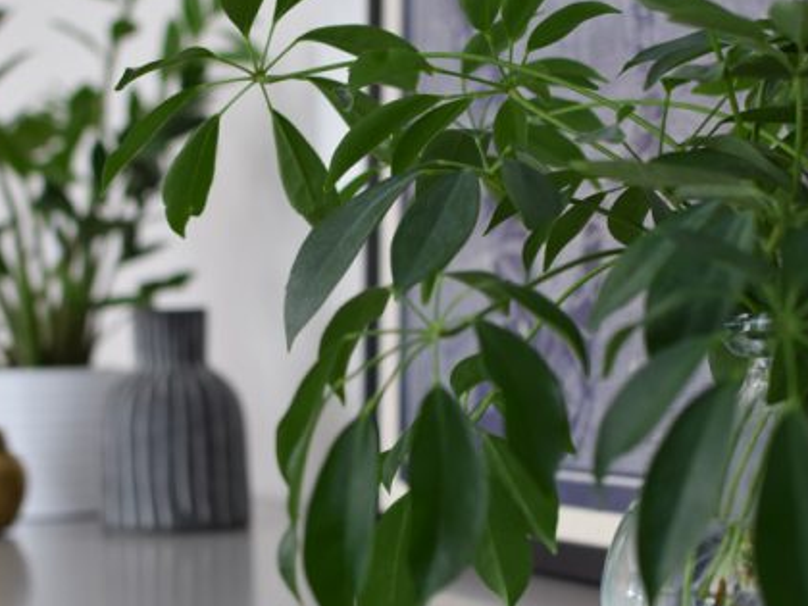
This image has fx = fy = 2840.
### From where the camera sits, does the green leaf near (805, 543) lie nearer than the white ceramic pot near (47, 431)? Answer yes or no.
Yes.

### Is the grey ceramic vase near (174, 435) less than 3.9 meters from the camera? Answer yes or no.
Yes.

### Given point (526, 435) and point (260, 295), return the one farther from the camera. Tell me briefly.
Point (260, 295) lies farther out.

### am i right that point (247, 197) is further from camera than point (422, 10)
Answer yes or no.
Yes.

